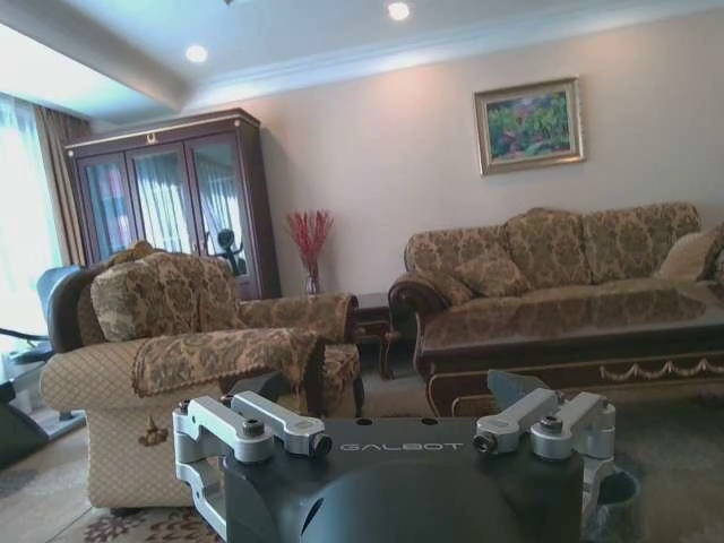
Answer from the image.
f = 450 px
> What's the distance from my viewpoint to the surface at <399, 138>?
3704 millimeters
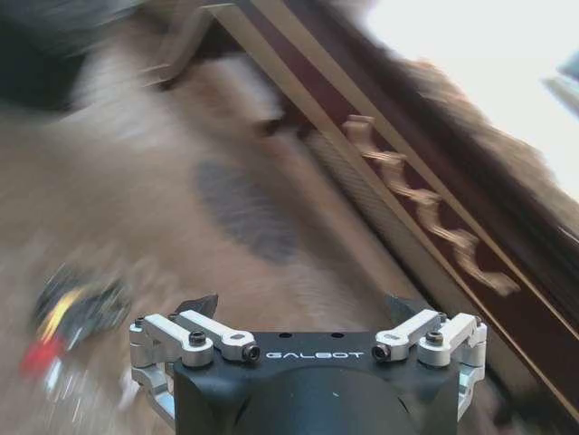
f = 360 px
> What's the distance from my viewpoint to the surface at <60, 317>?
468 millimeters
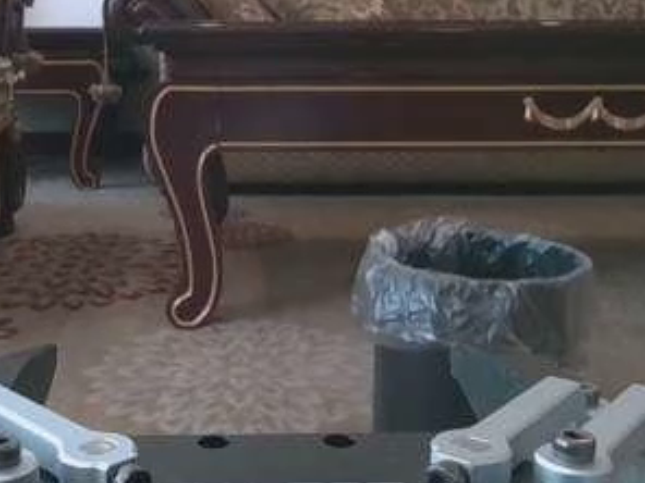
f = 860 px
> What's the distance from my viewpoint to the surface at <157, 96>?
1350 millimeters
